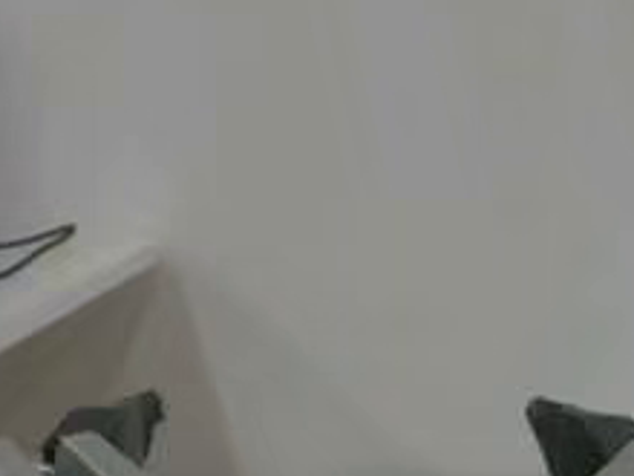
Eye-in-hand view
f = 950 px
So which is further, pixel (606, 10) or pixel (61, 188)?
pixel (61, 188)
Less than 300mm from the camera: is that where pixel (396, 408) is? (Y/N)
N
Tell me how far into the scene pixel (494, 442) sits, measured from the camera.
approximately 722mm
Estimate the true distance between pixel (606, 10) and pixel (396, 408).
approximately 332mm
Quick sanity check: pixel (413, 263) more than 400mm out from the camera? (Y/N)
Y
